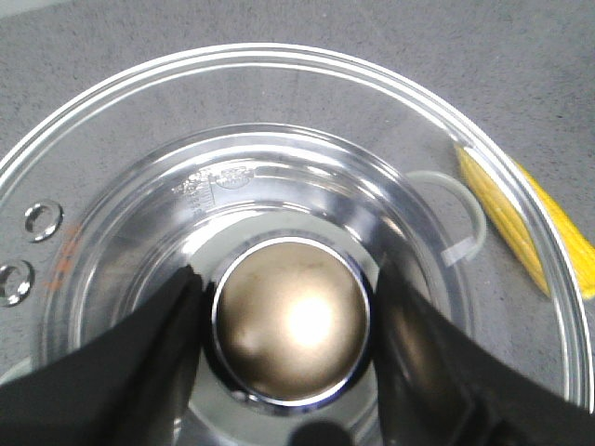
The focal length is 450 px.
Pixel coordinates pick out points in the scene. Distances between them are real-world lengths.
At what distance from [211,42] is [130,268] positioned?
0.389 metres

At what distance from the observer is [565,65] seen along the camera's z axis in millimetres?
540

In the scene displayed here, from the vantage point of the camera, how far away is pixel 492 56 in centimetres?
54.1

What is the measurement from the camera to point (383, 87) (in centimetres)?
20.1

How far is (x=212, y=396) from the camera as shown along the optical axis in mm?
113

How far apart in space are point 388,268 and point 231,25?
0.489 metres

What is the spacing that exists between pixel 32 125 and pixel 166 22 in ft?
0.626

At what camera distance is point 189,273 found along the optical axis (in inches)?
4.32

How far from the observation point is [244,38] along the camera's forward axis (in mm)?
529

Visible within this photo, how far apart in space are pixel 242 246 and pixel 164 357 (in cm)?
3.8

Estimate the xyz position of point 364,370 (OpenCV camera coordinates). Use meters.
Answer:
(0.016, 0.041, 0.110)

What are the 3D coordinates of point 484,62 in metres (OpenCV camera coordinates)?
(0.217, -0.163, 0.535)

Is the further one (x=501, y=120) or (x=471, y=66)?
(x=471, y=66)

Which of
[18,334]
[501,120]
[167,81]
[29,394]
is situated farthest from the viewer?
[501,120]

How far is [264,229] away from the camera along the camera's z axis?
0.126 meters

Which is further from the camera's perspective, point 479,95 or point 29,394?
point 479,95

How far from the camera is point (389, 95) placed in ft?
0.657

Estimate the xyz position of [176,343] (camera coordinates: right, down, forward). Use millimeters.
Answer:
(-25, 29, 94)

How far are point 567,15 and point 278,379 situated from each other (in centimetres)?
65.3

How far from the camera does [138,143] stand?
43.6 cm

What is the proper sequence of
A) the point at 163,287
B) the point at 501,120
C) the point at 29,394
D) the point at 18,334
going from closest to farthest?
the point at 29,394
the point at 163,287
the point at 18,334
the point at 501,120

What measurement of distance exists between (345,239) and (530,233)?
0.085m

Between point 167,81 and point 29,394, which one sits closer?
point 29,394
